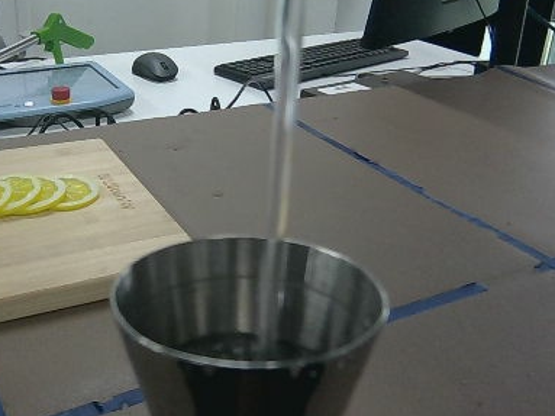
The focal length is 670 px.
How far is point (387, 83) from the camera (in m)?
1.044
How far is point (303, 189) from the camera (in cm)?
59.9
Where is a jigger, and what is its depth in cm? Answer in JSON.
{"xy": [244, 410], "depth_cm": 13.0}
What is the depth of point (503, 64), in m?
1.080
